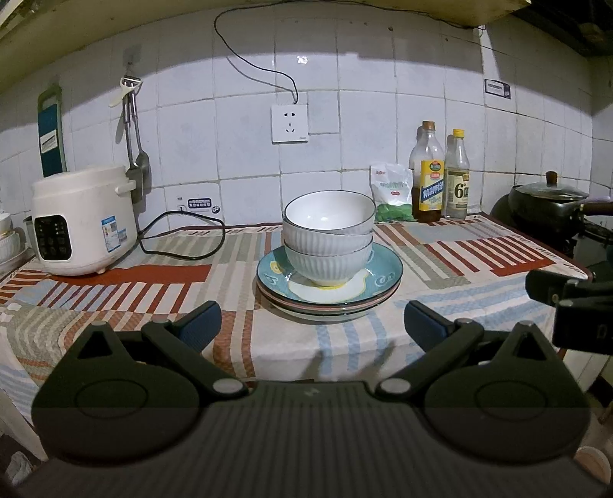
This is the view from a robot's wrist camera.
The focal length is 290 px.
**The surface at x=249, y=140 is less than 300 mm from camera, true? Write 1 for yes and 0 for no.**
0

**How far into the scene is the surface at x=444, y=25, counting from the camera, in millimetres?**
576 mm.

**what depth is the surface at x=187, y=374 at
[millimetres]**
64 mm.

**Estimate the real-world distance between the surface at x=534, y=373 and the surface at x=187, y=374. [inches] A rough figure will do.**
4 in.

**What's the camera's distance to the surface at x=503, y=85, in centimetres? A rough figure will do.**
65 cm.

